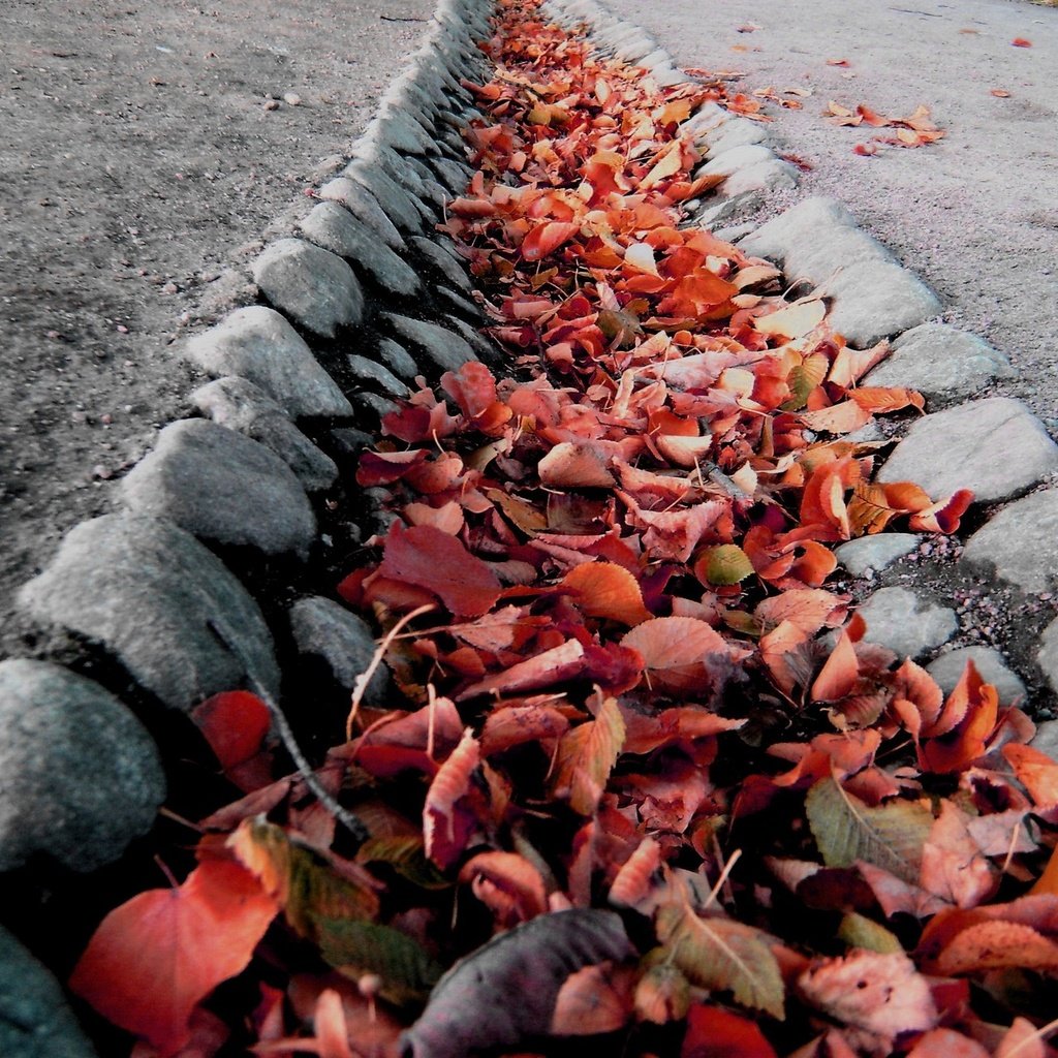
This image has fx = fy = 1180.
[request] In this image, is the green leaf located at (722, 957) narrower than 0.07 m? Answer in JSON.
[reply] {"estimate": true}
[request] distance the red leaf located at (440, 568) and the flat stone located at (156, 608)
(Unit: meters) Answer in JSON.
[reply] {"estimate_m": 0.20}
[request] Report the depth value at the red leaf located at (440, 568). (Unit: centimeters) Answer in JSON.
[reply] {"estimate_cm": 76}
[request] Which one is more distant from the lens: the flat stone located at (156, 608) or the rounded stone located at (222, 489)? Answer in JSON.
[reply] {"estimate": "rounded stone"}
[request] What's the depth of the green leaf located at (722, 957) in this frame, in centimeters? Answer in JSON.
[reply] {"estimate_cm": 57}
